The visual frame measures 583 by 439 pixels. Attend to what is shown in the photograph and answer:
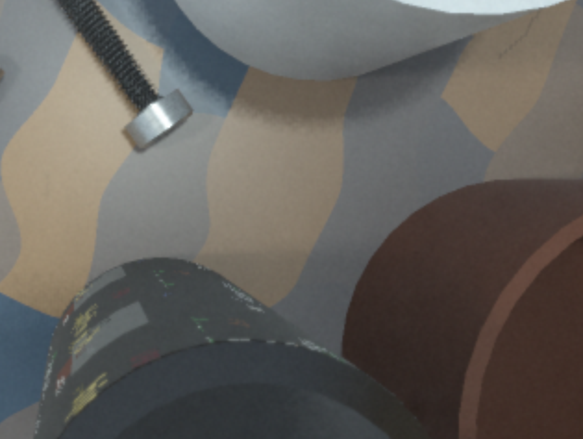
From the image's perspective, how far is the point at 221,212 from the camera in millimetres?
249

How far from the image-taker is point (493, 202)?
0.225 m

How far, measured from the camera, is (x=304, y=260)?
0.833 ft

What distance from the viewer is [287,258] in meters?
0.253

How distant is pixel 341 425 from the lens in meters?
0.118
